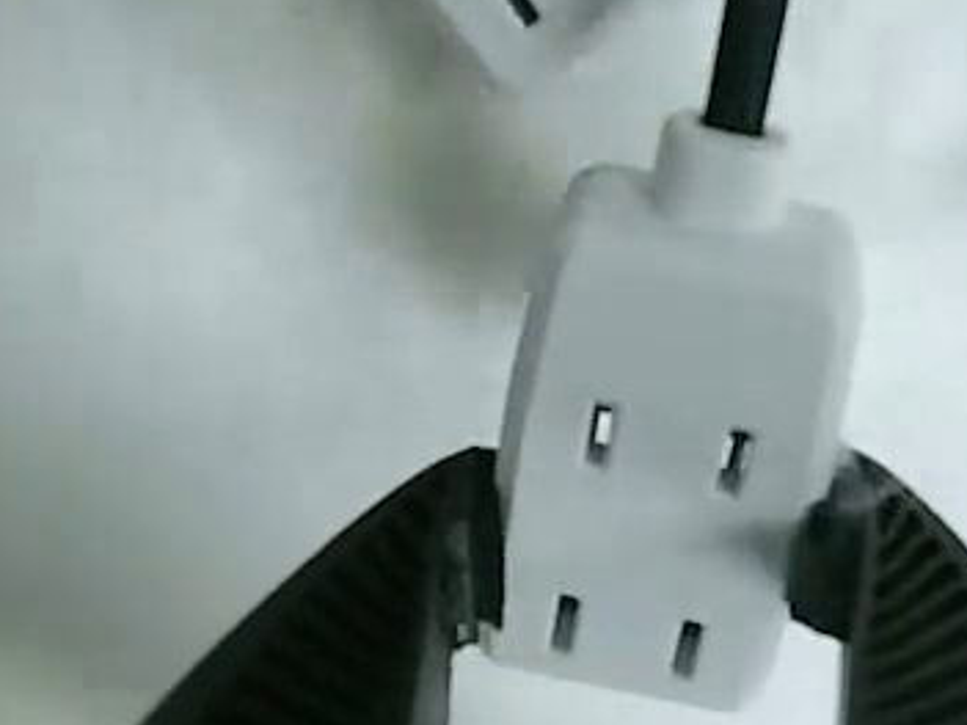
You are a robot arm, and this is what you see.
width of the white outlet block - 0.033 m.
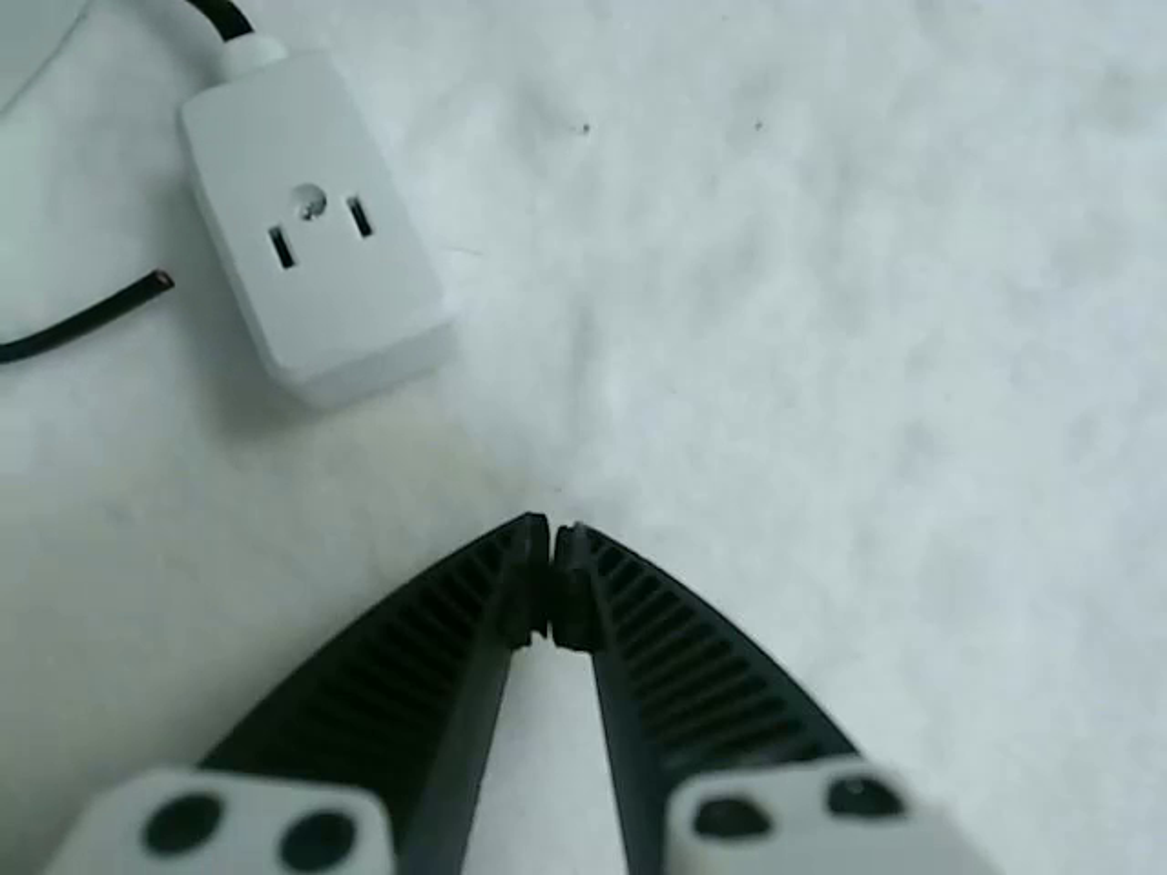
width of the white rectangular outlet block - 0.028 m.
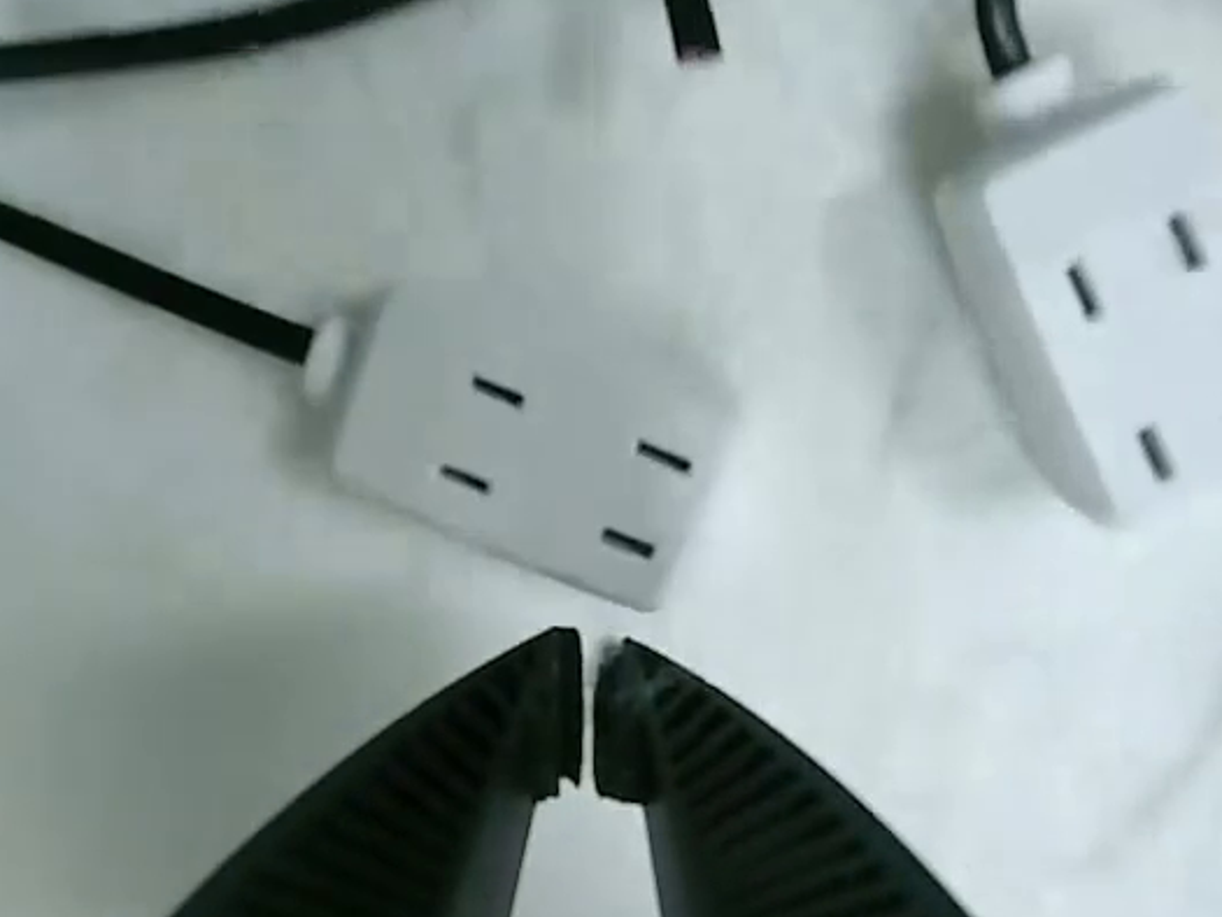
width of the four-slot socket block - 0.040 m.
